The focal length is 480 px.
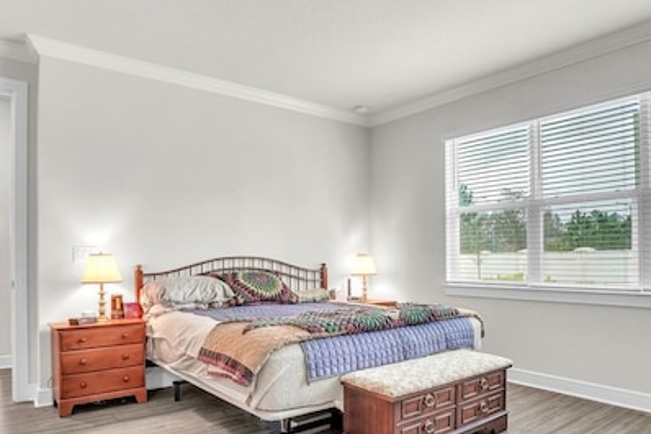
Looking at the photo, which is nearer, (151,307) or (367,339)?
(367,339)

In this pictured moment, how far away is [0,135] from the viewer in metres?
4.95

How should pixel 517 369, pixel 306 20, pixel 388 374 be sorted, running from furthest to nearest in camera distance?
1. pixel 517 369
2. pixel 306 20
3. pixel 388 374

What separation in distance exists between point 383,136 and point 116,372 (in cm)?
384

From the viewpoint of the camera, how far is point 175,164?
4.55m

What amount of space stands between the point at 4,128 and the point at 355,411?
4.58 metres

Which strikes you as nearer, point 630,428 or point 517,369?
point 630,428

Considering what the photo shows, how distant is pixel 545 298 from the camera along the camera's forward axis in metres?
4.05

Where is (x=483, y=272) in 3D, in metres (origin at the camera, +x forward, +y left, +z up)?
(4.67, -1.57, -0.56)

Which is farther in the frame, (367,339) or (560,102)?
(560,102)

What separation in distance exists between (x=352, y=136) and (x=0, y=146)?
3.77 metres

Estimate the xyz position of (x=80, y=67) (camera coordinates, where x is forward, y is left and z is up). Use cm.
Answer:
(412, 200, 120)

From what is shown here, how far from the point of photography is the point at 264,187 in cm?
511

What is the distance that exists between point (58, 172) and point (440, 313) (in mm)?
3196

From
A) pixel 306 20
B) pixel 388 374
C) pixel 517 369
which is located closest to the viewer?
pixel 388 374

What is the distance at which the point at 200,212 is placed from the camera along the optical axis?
4.67 metres

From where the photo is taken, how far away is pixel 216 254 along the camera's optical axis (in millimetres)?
4732

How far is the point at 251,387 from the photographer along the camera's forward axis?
2603mm

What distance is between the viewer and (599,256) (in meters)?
3.79

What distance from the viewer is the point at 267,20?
11.7 ft

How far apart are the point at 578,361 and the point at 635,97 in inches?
83.0

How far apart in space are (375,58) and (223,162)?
177 centimetres

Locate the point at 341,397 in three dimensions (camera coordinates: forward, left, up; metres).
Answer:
(2.78, -0.10, -1.08)
